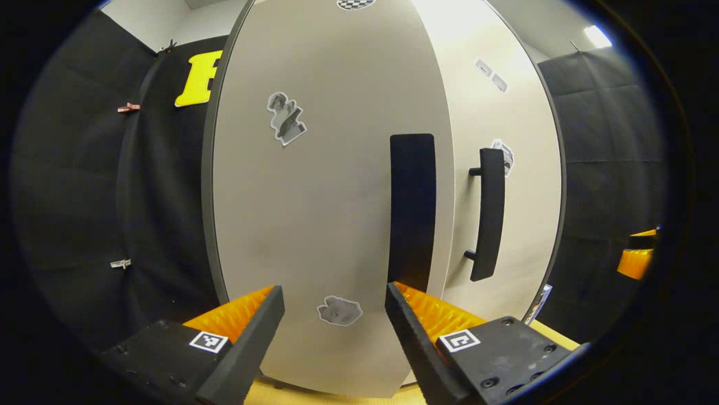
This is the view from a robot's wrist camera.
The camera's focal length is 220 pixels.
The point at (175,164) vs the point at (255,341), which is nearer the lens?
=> I'd say the point at (255,341).
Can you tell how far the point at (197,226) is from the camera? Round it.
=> Maybe 50 cm.
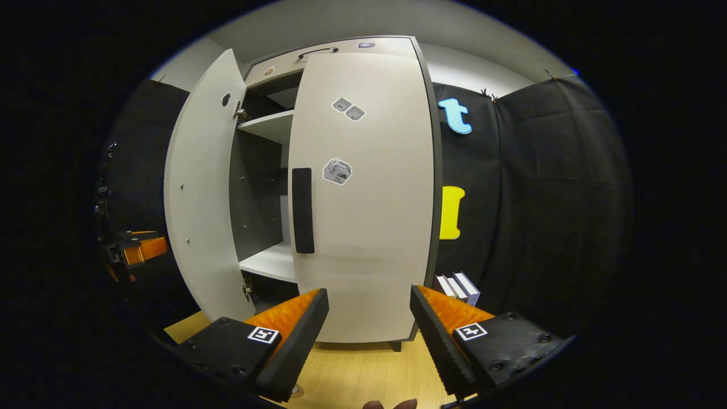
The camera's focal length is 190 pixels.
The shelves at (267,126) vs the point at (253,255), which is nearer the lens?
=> I'd say the shelves at (267,126).
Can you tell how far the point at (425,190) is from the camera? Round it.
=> Maybe 30 cm.
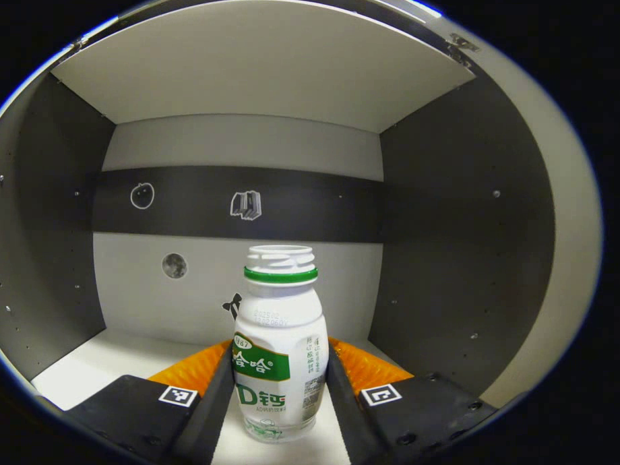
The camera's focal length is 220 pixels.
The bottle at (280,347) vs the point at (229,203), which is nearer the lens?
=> I'd say the bottle at (280,347).
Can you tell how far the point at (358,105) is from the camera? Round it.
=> Maybe 29 cm.
